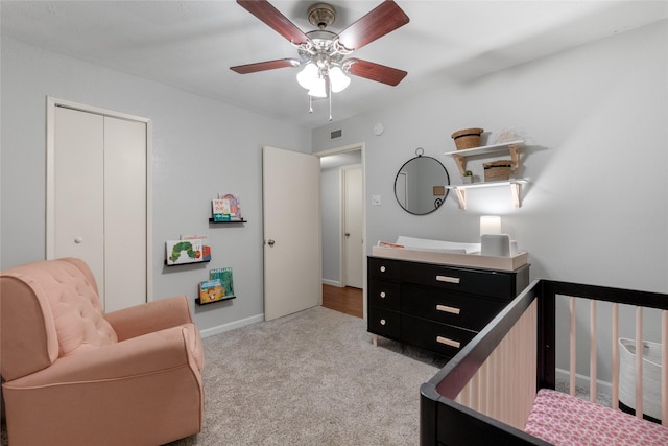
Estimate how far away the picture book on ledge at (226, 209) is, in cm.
301.2
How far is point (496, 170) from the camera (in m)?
2.213
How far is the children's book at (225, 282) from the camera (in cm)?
299.8
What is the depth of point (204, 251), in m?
2.836
